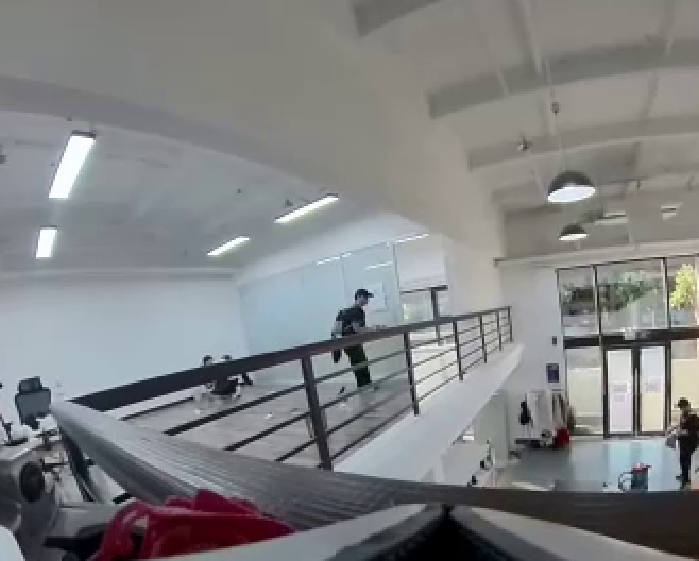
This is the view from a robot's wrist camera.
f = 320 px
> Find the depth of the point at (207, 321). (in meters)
6.982 meters
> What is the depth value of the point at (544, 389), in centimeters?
599.5 centimeters
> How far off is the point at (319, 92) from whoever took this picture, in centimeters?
224.2 centimeters
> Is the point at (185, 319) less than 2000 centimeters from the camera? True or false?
true
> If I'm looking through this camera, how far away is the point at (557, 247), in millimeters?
6087 millimeters
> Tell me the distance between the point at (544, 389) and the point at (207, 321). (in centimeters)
765.2 centimeters
